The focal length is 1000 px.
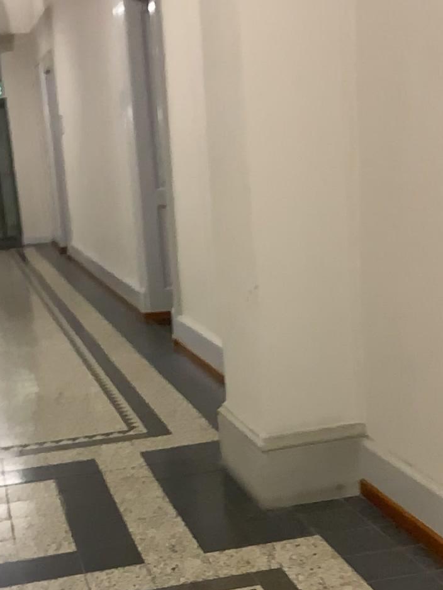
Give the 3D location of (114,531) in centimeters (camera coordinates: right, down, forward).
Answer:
(-37, 82, 341)

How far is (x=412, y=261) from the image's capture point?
10.6 ft

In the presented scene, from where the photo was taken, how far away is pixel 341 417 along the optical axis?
3.74 meters

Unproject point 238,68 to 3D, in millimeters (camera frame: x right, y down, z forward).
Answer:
(53, -759, 3491)

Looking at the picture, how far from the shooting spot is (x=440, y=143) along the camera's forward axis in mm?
2966

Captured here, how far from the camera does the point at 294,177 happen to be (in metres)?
3.51

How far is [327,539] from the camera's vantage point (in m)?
3.27

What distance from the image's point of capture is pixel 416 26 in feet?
10.0

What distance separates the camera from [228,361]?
3.63m

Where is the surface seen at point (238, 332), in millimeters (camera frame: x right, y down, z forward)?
(58, 135, 3586)

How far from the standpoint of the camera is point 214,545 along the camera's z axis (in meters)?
3.30

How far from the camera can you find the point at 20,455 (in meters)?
4.30
